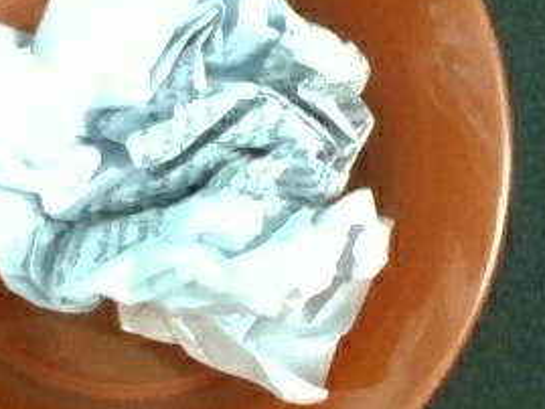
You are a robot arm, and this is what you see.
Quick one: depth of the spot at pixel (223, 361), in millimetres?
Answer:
203 mm
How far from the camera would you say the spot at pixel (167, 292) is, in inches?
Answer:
7.0 in
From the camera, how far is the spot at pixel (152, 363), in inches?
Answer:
8.7 in
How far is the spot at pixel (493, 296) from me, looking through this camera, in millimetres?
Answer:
230 mm
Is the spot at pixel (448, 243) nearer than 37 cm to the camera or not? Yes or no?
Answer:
yes
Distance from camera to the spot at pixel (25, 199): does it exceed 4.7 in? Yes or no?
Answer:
yes
